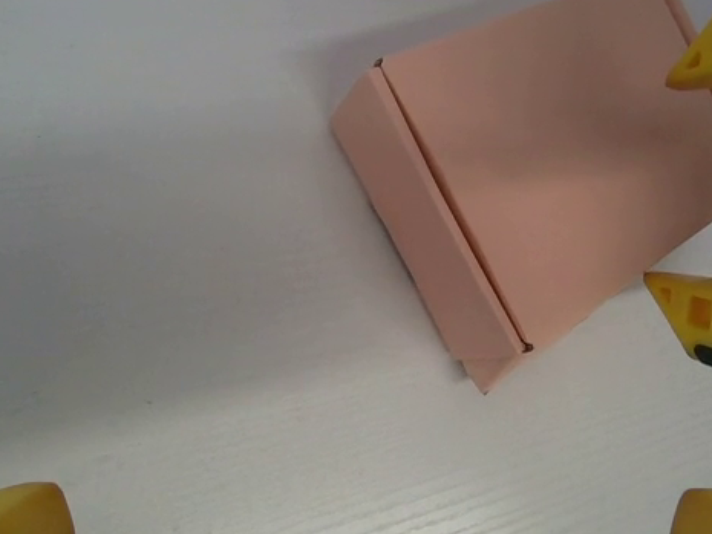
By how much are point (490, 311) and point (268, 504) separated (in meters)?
0.094

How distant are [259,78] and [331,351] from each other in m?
0.098

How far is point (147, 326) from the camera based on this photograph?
0.607ft

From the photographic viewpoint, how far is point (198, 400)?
0.615 ft

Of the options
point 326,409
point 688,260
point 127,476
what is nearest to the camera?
point 127,476

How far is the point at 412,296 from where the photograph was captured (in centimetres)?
22.4

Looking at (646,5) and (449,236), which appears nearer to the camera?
(449,236)

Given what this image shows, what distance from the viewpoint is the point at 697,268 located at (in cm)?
28.9

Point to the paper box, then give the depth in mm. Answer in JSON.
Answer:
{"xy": [561, 158], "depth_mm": 198}

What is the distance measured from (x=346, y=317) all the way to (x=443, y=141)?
6.9cm

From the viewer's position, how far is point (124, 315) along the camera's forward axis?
0.601ft

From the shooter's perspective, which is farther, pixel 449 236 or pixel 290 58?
pixel 290 58

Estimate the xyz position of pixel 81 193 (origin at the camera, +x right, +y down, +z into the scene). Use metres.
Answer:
(-0.083, -0.022, 0.184)

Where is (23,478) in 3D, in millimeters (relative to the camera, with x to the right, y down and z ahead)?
(-93, 59, 166)

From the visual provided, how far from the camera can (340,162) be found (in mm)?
220

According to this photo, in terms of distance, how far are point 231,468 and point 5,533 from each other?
11.5 cm

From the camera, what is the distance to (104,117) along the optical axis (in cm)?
19.0

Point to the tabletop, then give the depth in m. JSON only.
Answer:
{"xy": [163, 464], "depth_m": 0.180}

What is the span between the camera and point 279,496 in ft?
0.632
